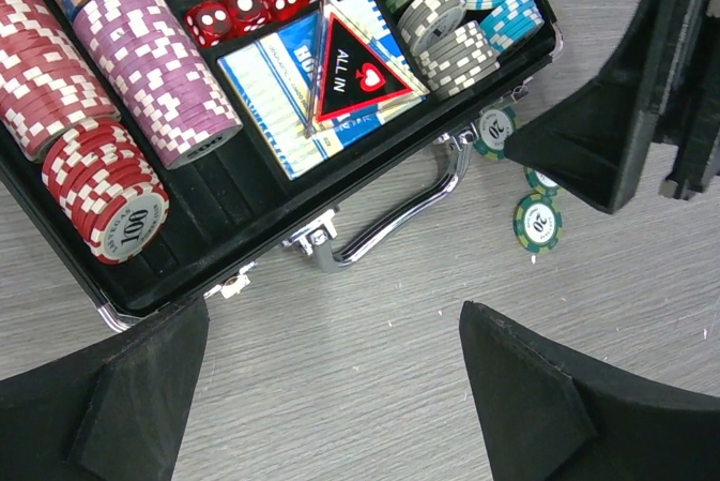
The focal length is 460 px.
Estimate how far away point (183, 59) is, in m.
0.189
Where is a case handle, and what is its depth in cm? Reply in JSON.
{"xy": [312, 238], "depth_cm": 22.4}
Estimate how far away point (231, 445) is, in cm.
23.8
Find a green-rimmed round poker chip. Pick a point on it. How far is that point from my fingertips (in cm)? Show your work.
Where the fingertips would meet: at (330, 309), depth ≈ 14.9 cm
Green-rimmed round poker chip: at (537, 214), depth ≈ 30.9 cm
Ahead = object depth - fingertip depth = 30.9 - 14.9 = 16.0 cm
Right of the fingertips ≈ 13.6 cm
Down from the fingertips ≈ -4.4 cm
Straight-line distance = √(ahead² + right² + down²) = √(16.0² + 13.6² + (-4.4)²) = 21.5 cm
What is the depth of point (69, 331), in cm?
21.3
